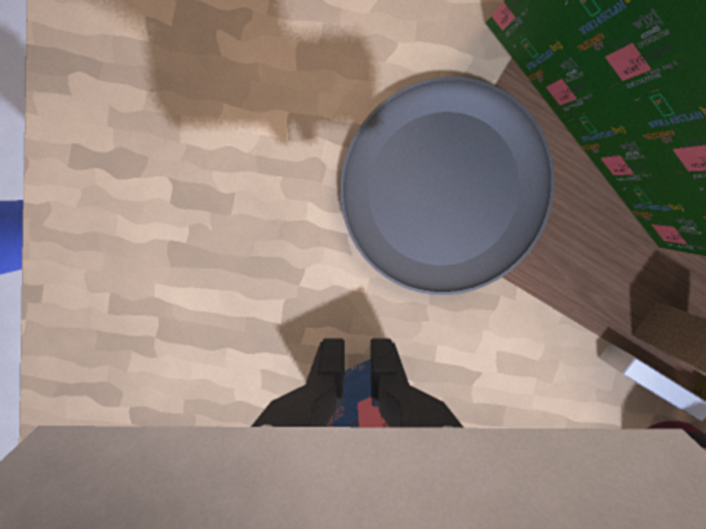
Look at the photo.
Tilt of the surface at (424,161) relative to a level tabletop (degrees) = 0
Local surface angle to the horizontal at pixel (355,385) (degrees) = 90
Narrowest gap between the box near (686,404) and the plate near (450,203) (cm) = 10
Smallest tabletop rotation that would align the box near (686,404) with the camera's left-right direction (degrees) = 31
